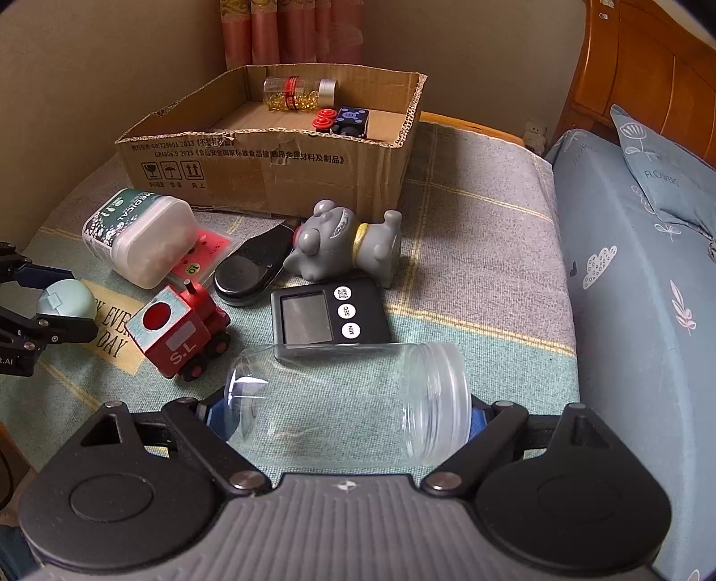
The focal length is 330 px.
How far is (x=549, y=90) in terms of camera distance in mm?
841

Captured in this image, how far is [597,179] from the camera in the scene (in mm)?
607

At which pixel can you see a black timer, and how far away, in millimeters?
[329,313], 202 millimeters

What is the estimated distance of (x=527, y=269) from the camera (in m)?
0.240

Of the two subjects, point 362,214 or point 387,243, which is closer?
point 387,243

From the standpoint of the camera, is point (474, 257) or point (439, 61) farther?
point (439, 61)

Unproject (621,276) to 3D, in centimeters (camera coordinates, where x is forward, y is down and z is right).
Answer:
(48.3, -6.0, 53.6)

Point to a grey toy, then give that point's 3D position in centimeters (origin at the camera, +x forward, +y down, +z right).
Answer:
(344, 243), at (20.4, -3.9, -0.1)

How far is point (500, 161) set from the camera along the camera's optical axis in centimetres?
34.3

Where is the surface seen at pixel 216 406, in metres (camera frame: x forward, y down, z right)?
(0.106, 0.035, -0.045)

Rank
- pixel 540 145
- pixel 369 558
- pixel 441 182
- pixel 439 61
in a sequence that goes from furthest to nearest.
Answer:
1. pixel 540 145
2. pixel 439 61
3. pixel 441 182
4. pixel 369 558

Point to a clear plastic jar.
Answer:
(349, 402)

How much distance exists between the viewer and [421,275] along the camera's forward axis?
23.3 centimetres

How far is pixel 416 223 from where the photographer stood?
26.5 centimetres

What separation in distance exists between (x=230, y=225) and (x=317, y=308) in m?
0.120

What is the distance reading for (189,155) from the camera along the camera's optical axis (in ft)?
0.730

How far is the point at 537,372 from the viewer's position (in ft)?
0.623

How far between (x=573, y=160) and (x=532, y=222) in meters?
0.758

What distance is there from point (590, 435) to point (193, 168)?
0.293m

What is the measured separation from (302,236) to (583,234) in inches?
30.50

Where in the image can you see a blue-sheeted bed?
[640, 267]
